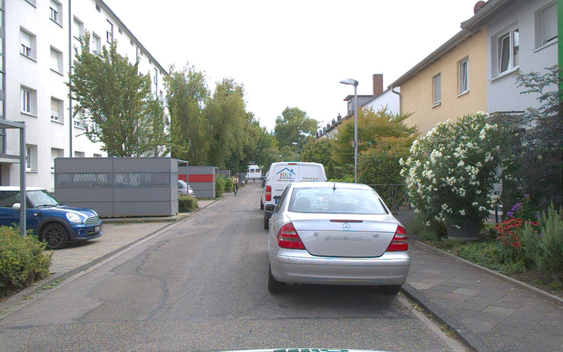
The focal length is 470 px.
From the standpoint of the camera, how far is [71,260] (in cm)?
955

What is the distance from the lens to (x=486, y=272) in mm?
7107

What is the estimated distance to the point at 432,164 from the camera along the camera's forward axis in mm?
9469

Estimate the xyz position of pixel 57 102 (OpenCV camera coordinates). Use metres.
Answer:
(-13.79, -4.05, 28.52)

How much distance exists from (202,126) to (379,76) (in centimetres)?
1825

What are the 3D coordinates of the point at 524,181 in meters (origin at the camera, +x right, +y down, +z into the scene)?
(4.22, 0.14, 8.39)

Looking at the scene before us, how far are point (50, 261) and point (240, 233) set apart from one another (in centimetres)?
611

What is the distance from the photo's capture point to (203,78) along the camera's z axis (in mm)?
49226

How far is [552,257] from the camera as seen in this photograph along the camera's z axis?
6154 mm

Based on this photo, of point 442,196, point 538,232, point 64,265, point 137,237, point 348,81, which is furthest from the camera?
point 348,81

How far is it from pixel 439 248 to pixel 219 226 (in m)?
8.04

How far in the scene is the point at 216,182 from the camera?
3806 cm

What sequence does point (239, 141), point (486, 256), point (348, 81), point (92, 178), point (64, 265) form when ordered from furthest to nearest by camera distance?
point (239, 141), point (92, 178), point (348, 81), point (64, 265), point (486, 256)

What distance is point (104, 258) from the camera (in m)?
9.59

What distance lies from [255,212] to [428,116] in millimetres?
8450

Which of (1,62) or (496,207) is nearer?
(496,207)

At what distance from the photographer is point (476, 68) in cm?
1580

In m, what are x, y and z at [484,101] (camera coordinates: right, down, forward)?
(6.40, -2.19, 15.27)

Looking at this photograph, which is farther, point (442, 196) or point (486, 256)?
point (442, 196)

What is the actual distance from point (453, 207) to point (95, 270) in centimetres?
683

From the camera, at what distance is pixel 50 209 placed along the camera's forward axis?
1147 cm

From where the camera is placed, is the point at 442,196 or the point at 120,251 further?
the point at 120,251

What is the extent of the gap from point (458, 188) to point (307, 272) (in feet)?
16.2
